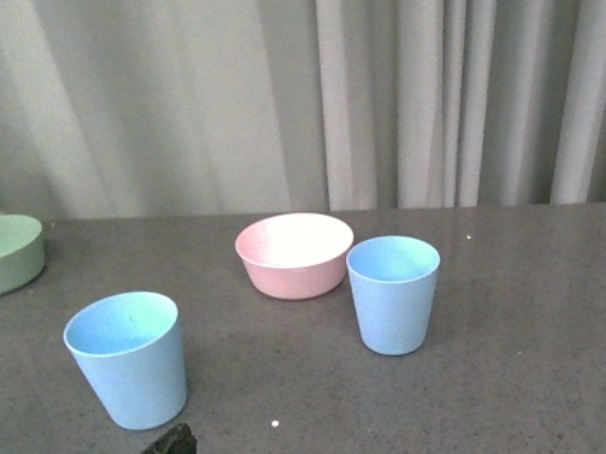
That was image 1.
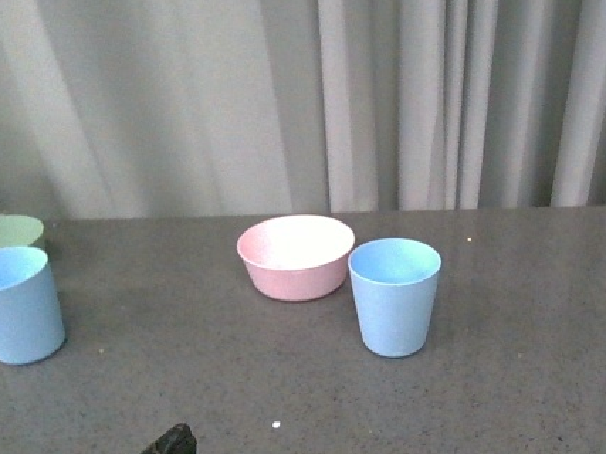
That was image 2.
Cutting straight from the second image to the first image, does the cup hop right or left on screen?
left
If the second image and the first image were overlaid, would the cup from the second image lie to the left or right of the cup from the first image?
right
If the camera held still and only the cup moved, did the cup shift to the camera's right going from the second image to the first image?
no
